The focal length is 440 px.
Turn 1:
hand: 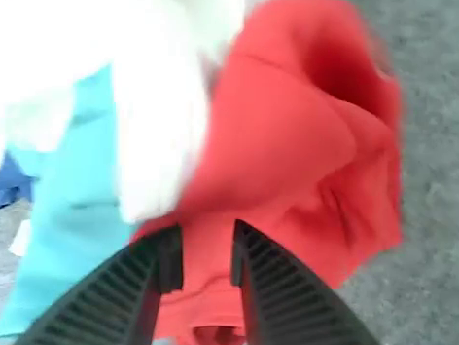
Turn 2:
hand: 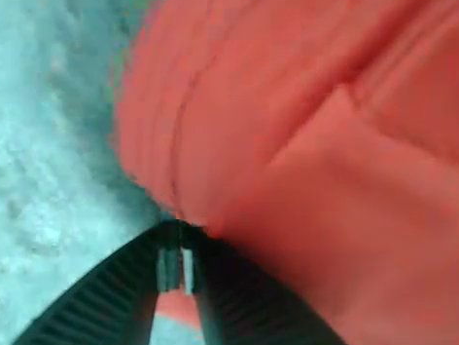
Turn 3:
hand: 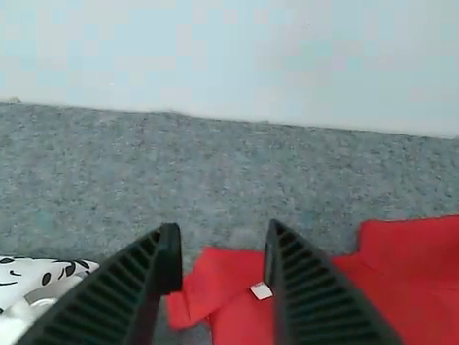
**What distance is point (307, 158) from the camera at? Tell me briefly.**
473mm, roughly.

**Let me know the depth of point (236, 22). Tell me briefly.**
I'd say 394mm.

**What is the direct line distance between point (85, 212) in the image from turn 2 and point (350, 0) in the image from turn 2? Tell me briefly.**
About 85mm.

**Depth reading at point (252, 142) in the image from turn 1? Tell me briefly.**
Roughly 112mm.

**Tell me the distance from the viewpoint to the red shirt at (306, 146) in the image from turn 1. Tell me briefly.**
I'd estimate 122mm.

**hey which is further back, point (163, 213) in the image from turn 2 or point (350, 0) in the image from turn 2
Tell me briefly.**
Farther: point (163, 213) in the image from turn 2

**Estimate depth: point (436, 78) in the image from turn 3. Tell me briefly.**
It's 438mm away.

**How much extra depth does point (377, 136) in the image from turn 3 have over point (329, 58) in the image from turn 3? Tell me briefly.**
By about 72mm.

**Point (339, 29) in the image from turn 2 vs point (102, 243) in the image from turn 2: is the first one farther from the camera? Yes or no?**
No

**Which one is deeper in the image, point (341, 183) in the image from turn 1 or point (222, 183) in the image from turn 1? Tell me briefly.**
Point (341, 183) in the image from turn 1 lies farther out.

